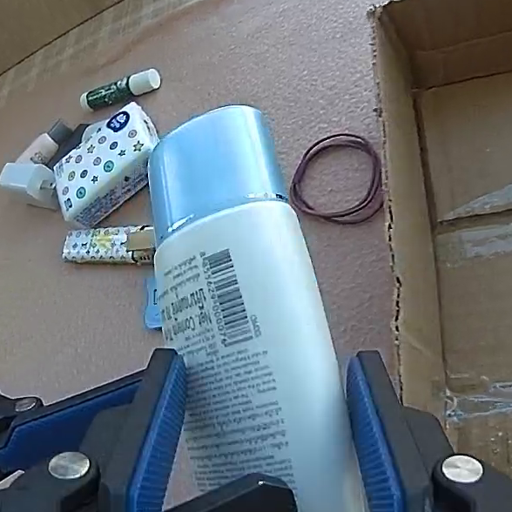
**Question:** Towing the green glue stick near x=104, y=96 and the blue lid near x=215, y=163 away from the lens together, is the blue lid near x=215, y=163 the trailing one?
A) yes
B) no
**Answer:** A

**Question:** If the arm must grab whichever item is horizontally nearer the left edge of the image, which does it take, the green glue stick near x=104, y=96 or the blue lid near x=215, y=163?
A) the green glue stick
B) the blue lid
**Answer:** A

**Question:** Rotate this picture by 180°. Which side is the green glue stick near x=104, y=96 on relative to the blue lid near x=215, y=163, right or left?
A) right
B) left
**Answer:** A

